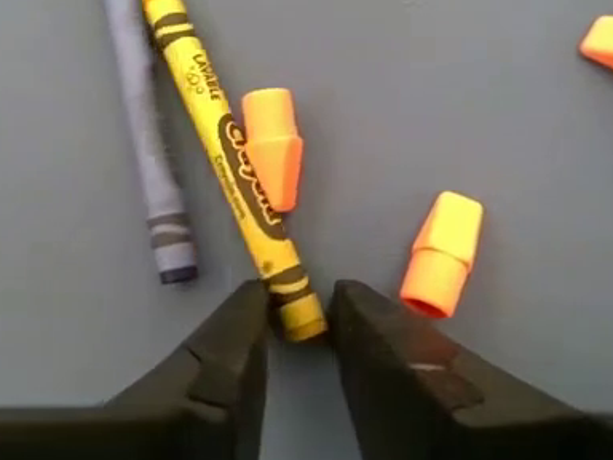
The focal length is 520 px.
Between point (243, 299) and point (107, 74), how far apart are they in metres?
0.06

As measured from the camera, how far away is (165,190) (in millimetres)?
104

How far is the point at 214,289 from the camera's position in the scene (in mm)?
107

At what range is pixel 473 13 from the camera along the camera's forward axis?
0.355ft

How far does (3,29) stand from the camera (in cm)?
11.3

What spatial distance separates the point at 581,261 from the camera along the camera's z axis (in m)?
0.10

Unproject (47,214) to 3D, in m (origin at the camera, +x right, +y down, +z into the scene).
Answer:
(-0.058, -0.003, 0.110)

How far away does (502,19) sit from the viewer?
0.354 feet

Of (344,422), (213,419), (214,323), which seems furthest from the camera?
(344,422)

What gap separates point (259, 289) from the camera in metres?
0.10

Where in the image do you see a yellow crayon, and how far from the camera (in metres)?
[222,155], 0.102 metres

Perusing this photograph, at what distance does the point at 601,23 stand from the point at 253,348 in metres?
0.09

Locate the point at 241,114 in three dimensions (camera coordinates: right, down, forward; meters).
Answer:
(-0.014, -0.025, 0.109)

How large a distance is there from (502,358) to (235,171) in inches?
2.46

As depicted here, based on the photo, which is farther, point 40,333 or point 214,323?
point 40,333

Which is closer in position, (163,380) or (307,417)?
(163,380)

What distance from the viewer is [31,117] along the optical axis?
0.11 m

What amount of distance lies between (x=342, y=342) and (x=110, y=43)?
82 millimetres
